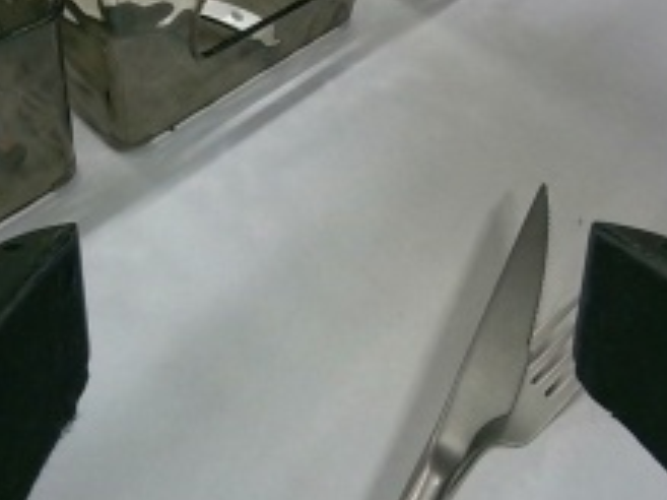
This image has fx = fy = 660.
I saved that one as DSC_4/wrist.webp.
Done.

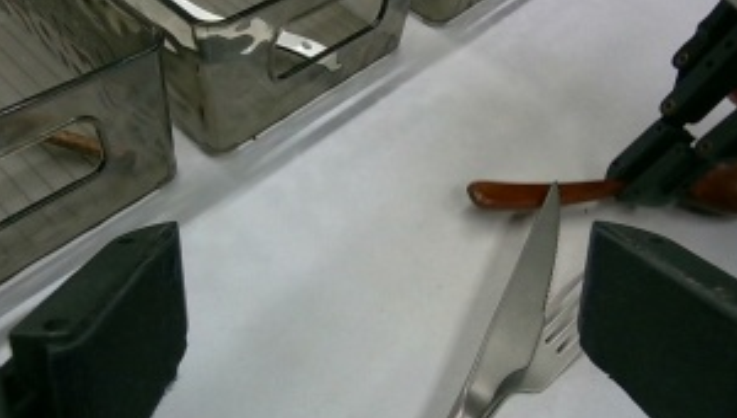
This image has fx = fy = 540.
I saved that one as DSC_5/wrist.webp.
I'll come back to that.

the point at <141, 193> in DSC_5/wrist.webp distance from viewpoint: 23.3cm
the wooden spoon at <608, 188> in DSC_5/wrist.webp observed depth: 27.7cm
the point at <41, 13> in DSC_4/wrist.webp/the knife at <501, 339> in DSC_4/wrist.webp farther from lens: the knife at <501, 339> in DSC_4/wrist.webp
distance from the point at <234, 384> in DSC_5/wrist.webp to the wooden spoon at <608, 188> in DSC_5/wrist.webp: 20.4cm
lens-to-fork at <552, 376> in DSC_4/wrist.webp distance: 24.2cm
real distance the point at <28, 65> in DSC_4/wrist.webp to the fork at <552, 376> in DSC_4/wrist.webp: 20.2cm
